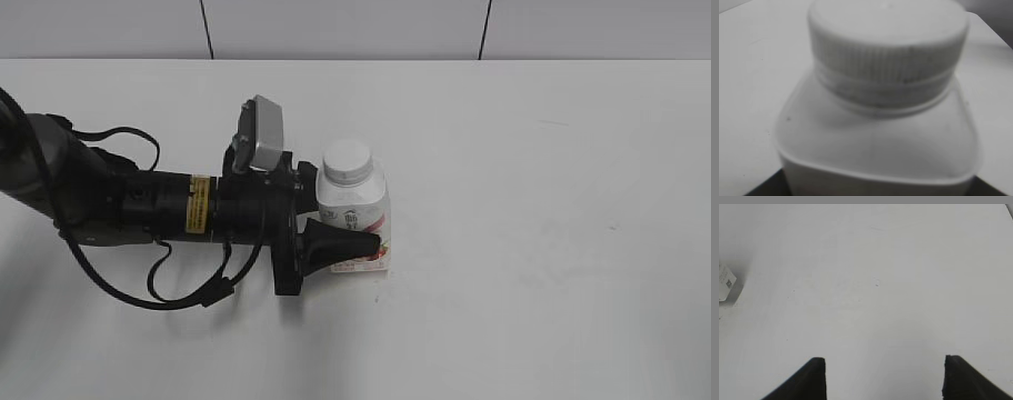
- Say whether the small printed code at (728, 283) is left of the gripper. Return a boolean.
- true
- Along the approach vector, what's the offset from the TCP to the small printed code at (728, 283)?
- about 31.8 centimeters
